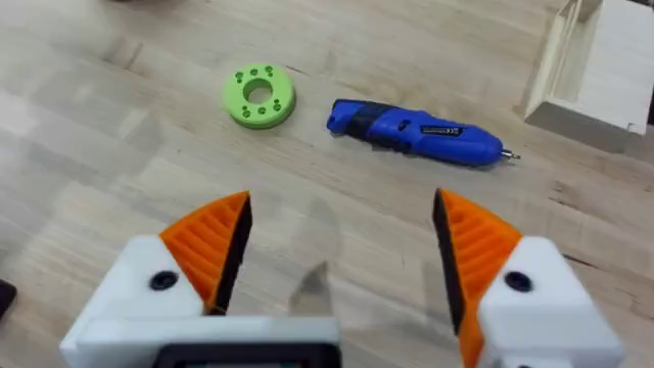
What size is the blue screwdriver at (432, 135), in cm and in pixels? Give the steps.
Actual size ≈ 22.2 cm
Edge pixels: (331, 115), (511, 151)
Size in the image = √((511 - 331)² + (151 - 115)²) = 184 px
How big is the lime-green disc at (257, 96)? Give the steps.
Actual size ≈ 8.8 cm
Edge pixels: (224, 96), (294, 96)
Size in the image = 294 - 224 = 70 px
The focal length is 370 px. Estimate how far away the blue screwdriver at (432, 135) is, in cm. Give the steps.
Distance from the camera = focal length · actual size / size in the image = 370 · 22.2 / 184 = 44.6 cm
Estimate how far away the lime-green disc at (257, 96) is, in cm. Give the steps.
Distance from the camera = focal length · actual size / size in the image = 370 · 8.8 / 70 = 46.5 cm
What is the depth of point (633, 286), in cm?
41.0
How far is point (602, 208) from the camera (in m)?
0.438
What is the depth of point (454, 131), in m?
0.425
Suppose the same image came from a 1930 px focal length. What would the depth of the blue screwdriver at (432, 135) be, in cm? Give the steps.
Distance from the camera = focal length · actual size / size in the image = 1930 · 22.2 / 184 = 232.9 cm
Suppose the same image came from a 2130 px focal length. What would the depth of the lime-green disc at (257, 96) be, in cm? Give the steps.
Distance from the camera = focal length · actual size / size in the image = 2130 · 8.8 / 70 = 267.8 cm
